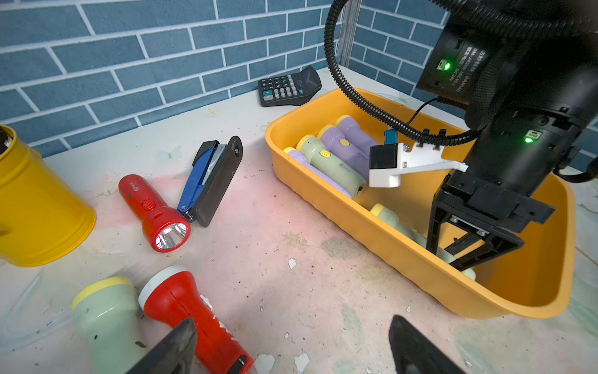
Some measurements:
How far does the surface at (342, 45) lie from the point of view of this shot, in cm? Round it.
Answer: About 67 cm from the camera.
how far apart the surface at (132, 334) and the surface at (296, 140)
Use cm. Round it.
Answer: About 31 cm.
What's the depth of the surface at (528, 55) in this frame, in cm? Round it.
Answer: Looks like 15 cm.
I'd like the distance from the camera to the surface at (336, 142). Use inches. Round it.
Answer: Depth: 13 in.
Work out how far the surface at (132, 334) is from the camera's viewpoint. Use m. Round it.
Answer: Approximately 0.18 m.
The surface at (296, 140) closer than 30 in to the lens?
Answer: yes
